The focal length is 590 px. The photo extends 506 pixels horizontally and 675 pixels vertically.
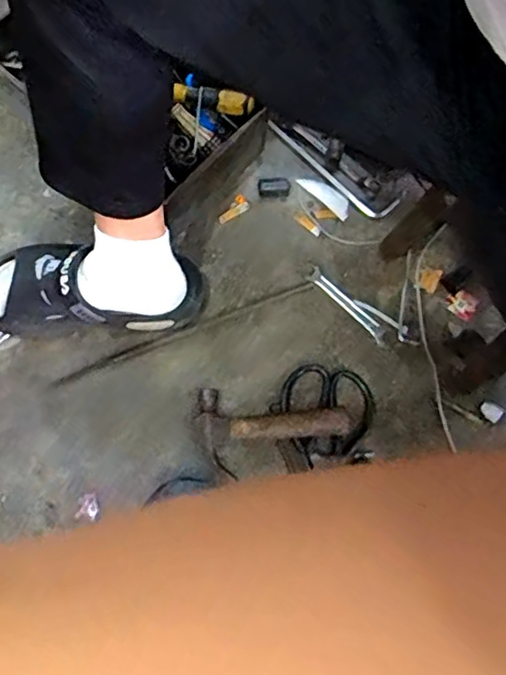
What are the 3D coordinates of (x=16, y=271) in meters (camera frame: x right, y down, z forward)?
(-0.286, -0.080, 0.694)

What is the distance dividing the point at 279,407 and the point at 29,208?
42.6 centimetres

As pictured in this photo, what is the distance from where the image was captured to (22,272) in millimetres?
690

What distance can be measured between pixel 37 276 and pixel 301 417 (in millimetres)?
350

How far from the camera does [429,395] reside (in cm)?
76.7

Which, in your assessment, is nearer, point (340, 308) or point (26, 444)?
point (26, 444)

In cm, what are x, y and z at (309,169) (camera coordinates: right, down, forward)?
(8.0, -23.9, 82.1)

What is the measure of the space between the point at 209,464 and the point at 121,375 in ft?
0.498

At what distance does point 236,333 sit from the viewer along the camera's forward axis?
0.754m

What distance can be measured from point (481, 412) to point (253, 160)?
442 millimetres

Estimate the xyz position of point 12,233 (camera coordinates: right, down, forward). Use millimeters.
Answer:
(-323, -138, 761)

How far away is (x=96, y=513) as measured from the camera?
0.690m

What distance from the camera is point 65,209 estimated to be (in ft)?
2.565

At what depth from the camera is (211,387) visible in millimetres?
732

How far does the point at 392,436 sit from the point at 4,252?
0.546 metres

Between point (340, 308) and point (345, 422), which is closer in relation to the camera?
point (345, 422)

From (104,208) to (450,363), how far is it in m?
0.467

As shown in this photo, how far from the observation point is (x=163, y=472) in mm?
703

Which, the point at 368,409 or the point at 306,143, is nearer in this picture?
the point at 368,409

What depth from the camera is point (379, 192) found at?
2.659 feet

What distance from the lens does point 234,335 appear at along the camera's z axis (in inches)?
29.66
